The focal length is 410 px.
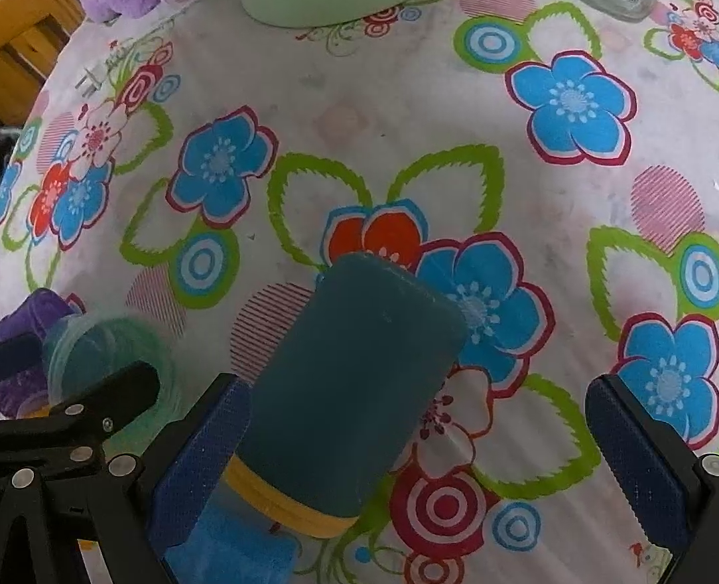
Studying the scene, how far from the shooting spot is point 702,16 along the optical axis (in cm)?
19.5

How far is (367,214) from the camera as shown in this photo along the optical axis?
0.213m

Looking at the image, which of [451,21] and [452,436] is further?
[451,21]

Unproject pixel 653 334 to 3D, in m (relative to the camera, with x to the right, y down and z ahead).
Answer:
(0.149, 0.025, 0.170)

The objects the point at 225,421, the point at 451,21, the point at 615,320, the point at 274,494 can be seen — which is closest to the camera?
the point at 225,421

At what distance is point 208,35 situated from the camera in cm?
27.5

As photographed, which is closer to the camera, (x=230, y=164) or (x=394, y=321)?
(x=394, y=321)

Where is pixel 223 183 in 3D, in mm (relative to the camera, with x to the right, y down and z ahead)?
(-85, -65, 236)

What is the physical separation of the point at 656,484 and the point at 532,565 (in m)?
0.139

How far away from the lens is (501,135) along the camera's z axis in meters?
0.207

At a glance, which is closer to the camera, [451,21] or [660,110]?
[660,110]

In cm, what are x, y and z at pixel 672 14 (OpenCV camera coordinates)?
(25.0, -22.8, 20.1)

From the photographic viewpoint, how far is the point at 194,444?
0.086 m

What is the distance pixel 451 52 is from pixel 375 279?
17.2 cm

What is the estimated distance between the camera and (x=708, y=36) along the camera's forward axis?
0.191m

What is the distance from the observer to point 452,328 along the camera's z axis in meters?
0.153

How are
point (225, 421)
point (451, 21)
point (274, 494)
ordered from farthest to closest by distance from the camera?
point (451, 21), point (274, 494), point (225, 421)

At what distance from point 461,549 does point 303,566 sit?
3.30 inches

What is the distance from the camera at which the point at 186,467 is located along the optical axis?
3.20 inches

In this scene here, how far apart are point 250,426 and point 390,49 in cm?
23.5

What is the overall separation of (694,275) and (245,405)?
0.227 m

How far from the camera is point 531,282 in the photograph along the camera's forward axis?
0.189m

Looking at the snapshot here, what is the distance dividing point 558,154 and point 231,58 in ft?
0.793
